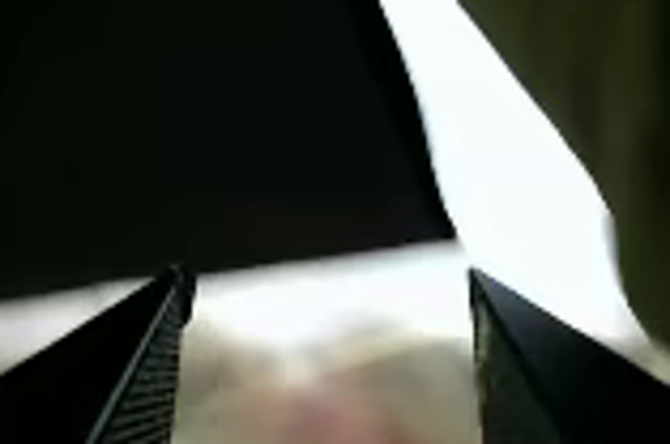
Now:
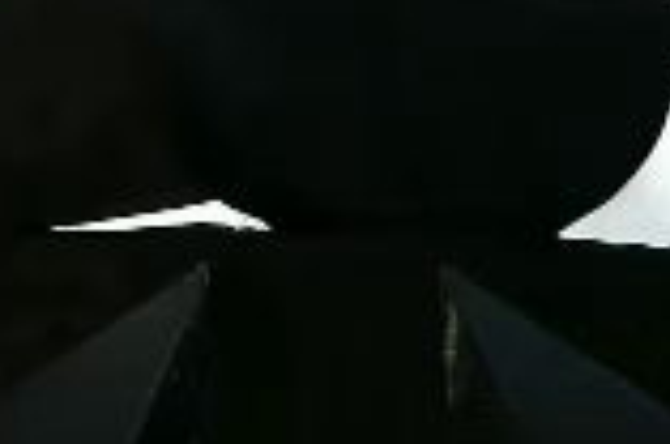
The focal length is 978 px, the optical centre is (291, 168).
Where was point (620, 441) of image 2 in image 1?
on the gripper
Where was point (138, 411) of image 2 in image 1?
on the gripper
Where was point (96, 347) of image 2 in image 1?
on the gripper
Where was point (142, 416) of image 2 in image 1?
on the gripper
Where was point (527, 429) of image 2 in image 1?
on the gripper
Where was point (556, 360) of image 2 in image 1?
on the gripper
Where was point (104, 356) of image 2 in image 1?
on the gripper
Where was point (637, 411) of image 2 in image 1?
on the gripper
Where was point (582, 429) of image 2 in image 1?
on the gripper
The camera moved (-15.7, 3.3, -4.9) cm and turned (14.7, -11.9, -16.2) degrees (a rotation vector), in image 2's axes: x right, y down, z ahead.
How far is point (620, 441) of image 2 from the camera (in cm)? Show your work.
Same point in image 1: it moves with the camera, so can't triangulate
Depth: about 10.5 cm
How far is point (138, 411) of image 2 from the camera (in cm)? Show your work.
Same point in image 1: it moves with the camera, so can't triangulate
Depth: about 12.4 cm
